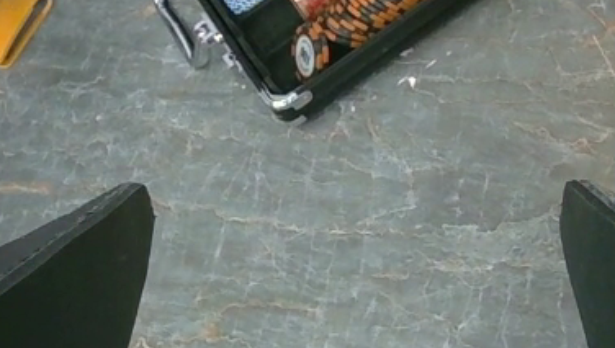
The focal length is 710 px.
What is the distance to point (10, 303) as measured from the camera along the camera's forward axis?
9.5cm

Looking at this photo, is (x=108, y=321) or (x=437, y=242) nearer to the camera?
(x=108, y=321)

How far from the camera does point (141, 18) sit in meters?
0.582

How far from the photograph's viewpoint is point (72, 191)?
522 millimetres

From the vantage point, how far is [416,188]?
418 mm

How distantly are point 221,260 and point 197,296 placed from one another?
2.6 cm

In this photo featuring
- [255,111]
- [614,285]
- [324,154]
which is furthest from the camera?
[255,111]

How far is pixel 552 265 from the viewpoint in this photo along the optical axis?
14.46 inches

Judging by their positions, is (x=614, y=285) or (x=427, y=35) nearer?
(x=614, y=285)

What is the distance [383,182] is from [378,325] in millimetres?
87

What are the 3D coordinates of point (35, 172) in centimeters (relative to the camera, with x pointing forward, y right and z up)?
(54.6, -20.2, 0.2)

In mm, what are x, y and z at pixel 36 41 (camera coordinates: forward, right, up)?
(619, -232, 115)

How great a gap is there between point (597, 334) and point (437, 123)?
31.2 cm

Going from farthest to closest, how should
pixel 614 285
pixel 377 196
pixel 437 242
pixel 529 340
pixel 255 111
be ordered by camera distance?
pixel 255 111, pixel 377 196, pixel 437 242, pixel 529 340, pixel 614 285

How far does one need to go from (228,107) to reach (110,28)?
0.157 metres

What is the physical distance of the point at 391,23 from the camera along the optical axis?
17.15 inches

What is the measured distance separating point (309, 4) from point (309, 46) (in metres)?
0.033

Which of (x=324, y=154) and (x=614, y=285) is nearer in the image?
(x=614, y=285)

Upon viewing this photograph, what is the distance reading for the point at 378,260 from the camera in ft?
1.338

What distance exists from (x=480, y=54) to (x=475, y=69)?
0.038 ft

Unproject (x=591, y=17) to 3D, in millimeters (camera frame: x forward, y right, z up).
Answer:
(424, 178, 98)

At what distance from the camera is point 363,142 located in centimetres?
44.6

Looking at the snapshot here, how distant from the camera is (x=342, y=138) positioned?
0.455 meters
